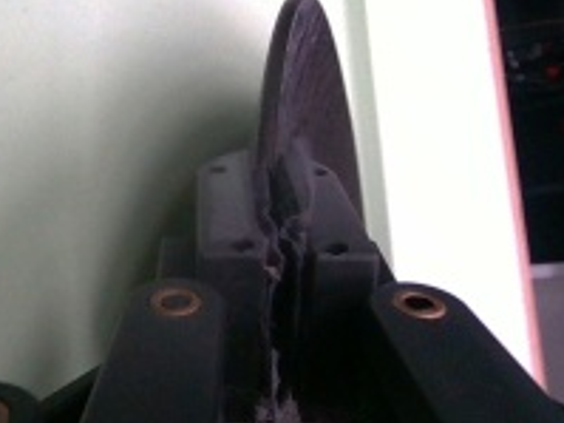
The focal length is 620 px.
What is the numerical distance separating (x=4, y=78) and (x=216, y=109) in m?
0.09

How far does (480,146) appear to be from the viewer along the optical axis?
0.48 meters

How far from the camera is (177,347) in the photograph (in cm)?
6.6

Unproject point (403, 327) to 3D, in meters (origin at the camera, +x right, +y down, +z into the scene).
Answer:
(0.013, 0.013, 0.072)

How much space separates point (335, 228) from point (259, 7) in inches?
7.87

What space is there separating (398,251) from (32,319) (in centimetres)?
22.4

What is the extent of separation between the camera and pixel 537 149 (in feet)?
6.26

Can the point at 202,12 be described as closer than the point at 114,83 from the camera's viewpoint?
No

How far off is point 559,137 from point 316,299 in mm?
1975

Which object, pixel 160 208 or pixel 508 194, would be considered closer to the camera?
pixel 160 208

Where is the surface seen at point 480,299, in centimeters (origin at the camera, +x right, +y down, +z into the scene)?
(13.0, 5.8, 43.3)

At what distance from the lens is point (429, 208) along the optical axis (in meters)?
0.39

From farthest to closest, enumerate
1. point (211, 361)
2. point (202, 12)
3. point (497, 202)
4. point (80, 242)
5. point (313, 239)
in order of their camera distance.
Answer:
point (497, 202) → point (202, 12) → point (80, 242) → point (313, 239) → point (211, 361)

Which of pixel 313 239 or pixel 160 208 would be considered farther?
pixel 160 208

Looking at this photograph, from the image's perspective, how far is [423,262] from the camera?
0.37 meters

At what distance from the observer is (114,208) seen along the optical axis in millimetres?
189

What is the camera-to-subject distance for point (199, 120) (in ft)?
0.74

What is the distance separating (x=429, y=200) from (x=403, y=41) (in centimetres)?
9.9

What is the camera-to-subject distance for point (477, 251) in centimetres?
44.1

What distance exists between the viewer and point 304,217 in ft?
0.30

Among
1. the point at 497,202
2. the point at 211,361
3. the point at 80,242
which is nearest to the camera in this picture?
the point at 211,361

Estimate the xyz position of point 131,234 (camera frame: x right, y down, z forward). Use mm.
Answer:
(-48, 7, 194)

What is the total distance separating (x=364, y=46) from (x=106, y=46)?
0.539 feet
